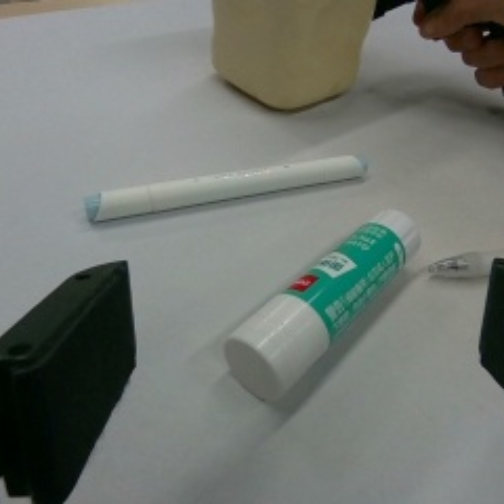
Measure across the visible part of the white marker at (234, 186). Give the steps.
Physical size ≈ 14.3 cm
Endpoints: (87, 209), (365, 166)
Apparent size = sqrt((365 - 87)^2 + (209 - 166)^2) = 281 px
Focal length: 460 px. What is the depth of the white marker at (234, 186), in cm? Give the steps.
Depth = focal length * physical size / apparent size = 460 * 14.3 / 281 = 23.4 cm
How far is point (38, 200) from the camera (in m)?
0.21
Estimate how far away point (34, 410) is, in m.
0.06
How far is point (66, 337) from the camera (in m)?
0.07
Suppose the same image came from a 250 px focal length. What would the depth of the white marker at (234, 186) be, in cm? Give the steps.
Depth = focal length * physical size / apparent size = 250 * 14.3 / 281 = 12.7 cm
